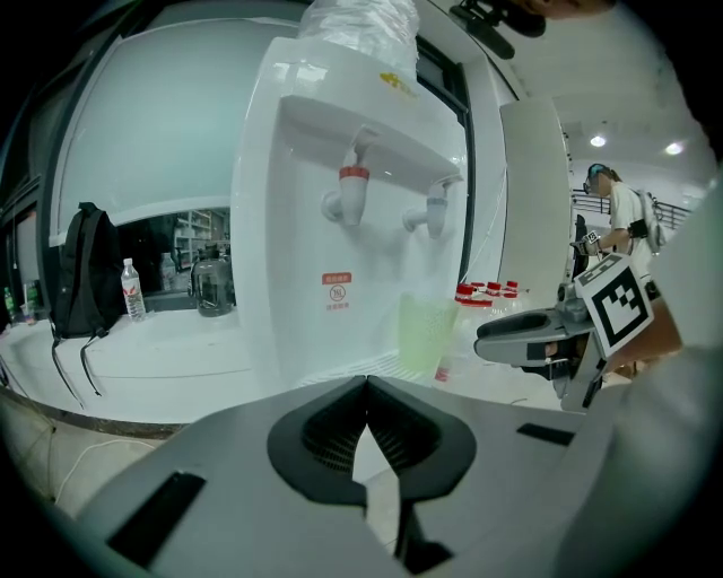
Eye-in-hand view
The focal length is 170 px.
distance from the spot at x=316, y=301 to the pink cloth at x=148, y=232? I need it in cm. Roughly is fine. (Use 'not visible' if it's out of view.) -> not visible
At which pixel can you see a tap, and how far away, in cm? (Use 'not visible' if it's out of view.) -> x=434, y=209, 18 centimeters
